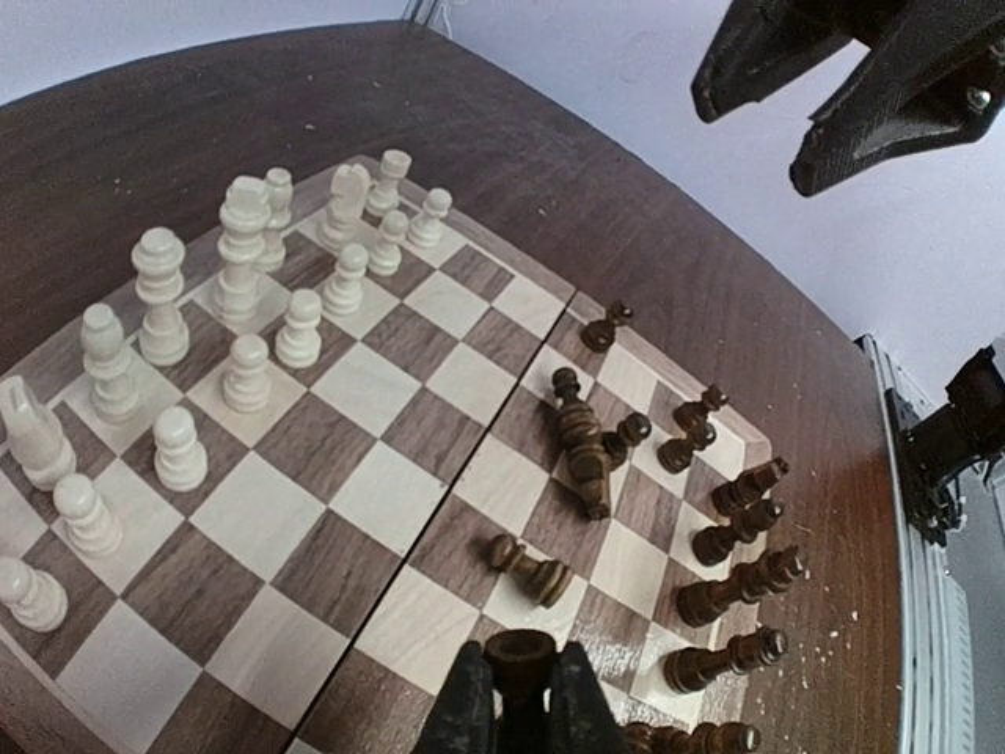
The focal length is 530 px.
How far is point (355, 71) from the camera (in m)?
0.383
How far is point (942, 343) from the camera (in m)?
0.548
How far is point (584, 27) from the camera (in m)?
0.524
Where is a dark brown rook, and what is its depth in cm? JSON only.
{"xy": [693, 668], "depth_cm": 15.8}
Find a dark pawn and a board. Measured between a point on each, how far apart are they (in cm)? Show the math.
Dark pawn: at (599, 333), depth ≈ 24.7 cm
Board: at (294, 600), depth ≈ 12.9 cm
Difference in the image plane ≈ 13.1 cm
Depth difference = 24.7 - 12.9 = 11.8 cm
Straight-line distance = √(difference in the image plane² + depth difference²) = √(13.1² + 11.8²) = 17.6 cm
